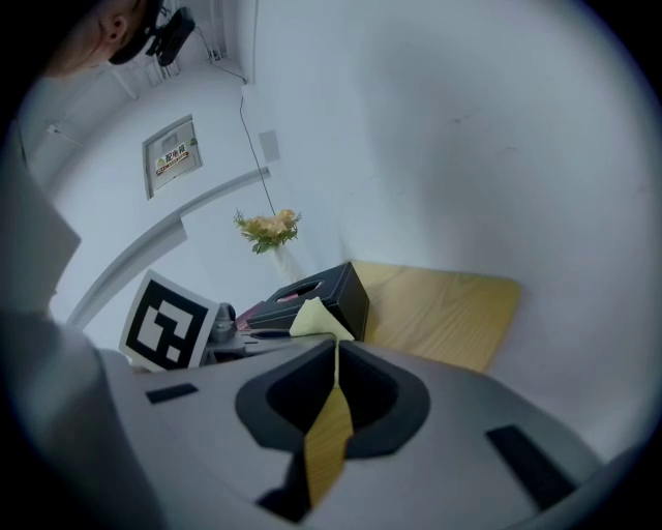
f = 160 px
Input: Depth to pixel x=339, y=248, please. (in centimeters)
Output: The camera sees pixel x=339, y=248 at a depth of 73.2 centimeters.
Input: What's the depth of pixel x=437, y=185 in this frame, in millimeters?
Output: The camera sees pixel x=437, y=185 at a depth of 215 millimeters.
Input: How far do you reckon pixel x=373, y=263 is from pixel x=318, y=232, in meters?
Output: From pixel x=373, y=263 to pixel x=318, y=232 it is 0.494 meters.
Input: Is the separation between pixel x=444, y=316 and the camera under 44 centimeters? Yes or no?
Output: Yes.
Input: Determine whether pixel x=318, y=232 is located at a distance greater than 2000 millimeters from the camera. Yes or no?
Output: No.
